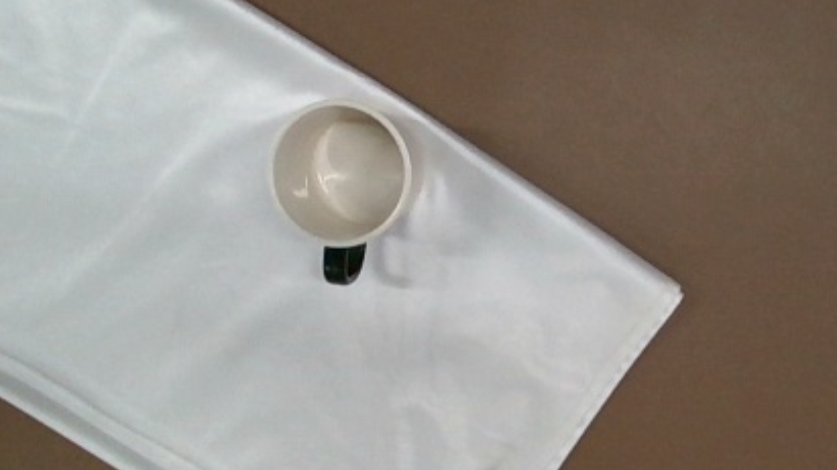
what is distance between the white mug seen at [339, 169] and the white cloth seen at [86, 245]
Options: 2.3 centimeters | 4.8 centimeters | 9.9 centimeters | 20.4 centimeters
20.4 centimeters
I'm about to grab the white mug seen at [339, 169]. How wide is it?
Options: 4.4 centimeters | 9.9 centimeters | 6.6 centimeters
9.9 centimeters
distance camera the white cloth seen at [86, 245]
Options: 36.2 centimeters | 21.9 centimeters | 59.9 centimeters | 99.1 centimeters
59.9 centimeters
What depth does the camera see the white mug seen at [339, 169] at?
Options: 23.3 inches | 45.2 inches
23.3 inches
